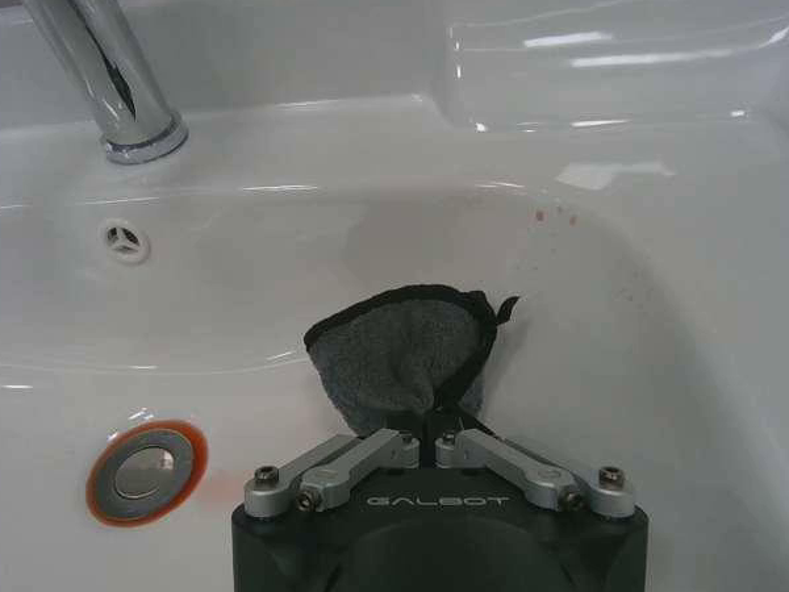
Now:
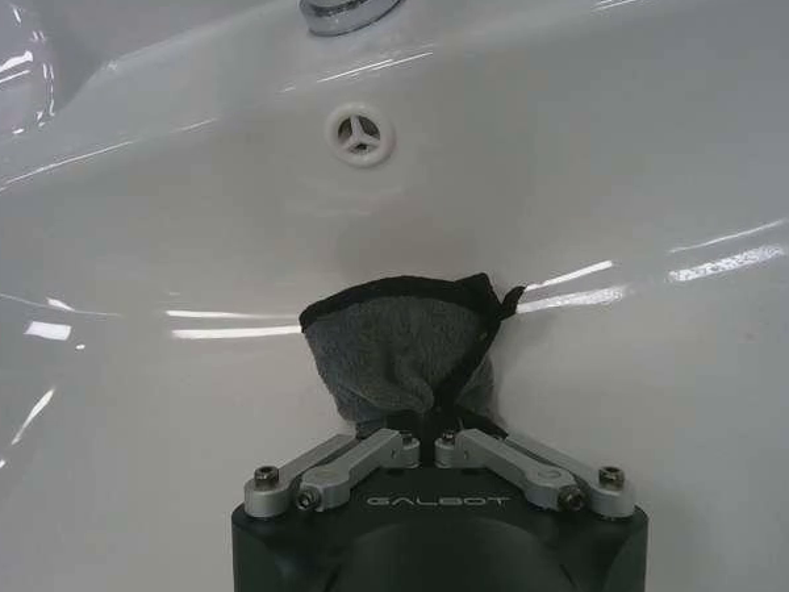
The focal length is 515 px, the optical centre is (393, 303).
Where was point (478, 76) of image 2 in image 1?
[207, 218]
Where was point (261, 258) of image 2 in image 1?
[41, 319]
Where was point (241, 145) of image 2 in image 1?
[32, 231]
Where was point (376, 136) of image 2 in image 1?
[136, 243]
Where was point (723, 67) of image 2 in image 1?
[357, 243]
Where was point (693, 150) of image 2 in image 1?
[345, 291]
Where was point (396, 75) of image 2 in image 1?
[152, 205]
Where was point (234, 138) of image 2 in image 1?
[27, 225]
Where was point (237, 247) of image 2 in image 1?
[21, 307]
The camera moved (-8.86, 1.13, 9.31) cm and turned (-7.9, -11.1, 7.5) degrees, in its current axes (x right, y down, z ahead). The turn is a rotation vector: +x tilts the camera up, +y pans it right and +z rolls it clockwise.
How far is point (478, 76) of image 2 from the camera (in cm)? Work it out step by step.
Match in image 1: (207, 218)
Lens distortion: small
With the camera's turn undone = (207, 218) rotated by (7.9, 11.1, -7.5) degrees = (296, 168)
Disparity in x = 296 - 478 = -182 px
Pixels from centre = 296 - 393 = -97 px
Depth = (focal length · move right - pixels from centre · move ahead) / disparity = (515 · (-8.86) - (-97) · 9.31) / (-182) = (-4562.9 - (-903.07)) / (-182) = -3659.83 / (-182) = 20.1 cm
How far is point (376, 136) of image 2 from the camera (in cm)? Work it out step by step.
Match in image 1: (136, 243)
Lens distortion: small
With the camera's turn undone = (136, 243) rotated by (7.9, 11.1, -7.5) degrees = (237, 203)
Disparity in x = 237 - 376 = -139 px
Pixels from centre = 237 - 393 = -156 px
Depth = (focal length · move right - pixels from centre · move ahead) / disparity = (515 · (-8.86) - (-156) · 9.31) / (-139) = (-4562.9 - (-1452.36)) / (-139) = -3110.54 / (-139) = 22.4 cm
